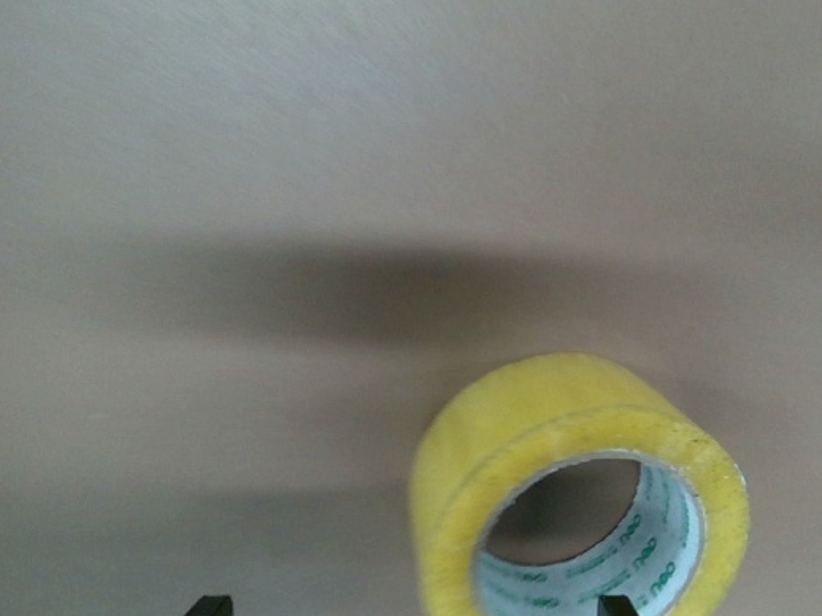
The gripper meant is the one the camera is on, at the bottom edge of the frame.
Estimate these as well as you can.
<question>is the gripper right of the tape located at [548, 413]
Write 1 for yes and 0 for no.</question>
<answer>0</answer>
